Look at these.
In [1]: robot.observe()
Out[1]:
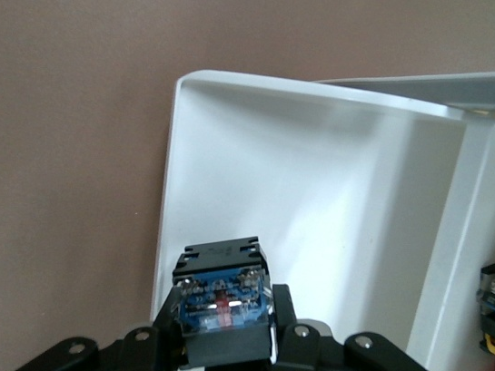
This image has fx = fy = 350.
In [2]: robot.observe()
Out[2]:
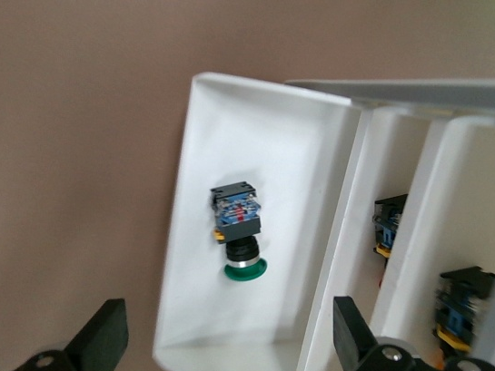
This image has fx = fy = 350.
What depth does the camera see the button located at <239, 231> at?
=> 282mm
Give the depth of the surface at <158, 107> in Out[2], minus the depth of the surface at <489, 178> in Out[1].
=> 199mm
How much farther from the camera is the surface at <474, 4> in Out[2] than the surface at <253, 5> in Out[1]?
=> 176mm
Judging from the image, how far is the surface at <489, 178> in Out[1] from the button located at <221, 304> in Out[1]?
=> 122mm
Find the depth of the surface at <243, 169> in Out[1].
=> 184mm
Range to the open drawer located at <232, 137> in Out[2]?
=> 287mm
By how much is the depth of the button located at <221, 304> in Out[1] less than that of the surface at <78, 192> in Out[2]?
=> 225mm
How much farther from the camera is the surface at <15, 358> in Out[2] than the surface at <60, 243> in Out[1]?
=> 137mm
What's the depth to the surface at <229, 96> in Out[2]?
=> 273mm
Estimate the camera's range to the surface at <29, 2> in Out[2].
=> 289mm
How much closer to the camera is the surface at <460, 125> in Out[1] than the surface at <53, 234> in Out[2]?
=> 193mm
